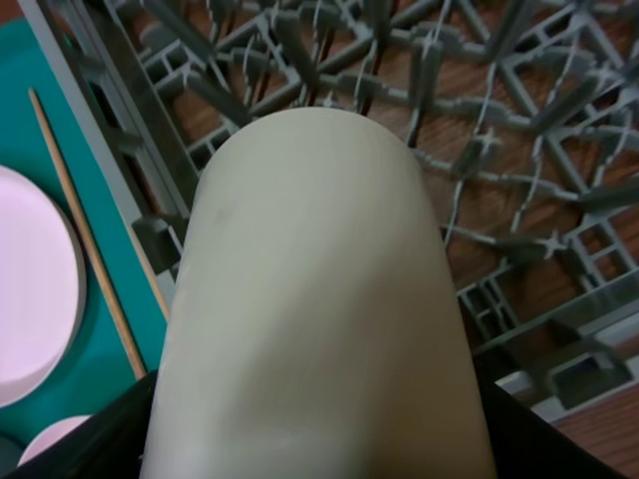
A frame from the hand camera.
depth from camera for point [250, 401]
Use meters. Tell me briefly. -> The distance from the camera to point [250, 401] is 0.062 metres.
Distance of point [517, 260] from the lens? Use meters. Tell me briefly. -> From the lens, point [517, 260] is about 0.263 metres away.
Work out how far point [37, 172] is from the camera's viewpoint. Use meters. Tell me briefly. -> Point [37, 172] lies at roughly 0.337 metres from the camera.
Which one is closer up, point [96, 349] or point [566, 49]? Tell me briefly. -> Checking point [96, 349] against point [566, 49], the one with less depth is point [566, 49].
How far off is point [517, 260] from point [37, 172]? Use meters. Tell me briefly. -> The vector from point [37, 172] to point [517, 260] has a length of 0.358 metres.
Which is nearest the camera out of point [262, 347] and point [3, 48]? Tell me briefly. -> In the depth comparison of point [262, 347] and point [3, 48], the closer one is point [262, 347].
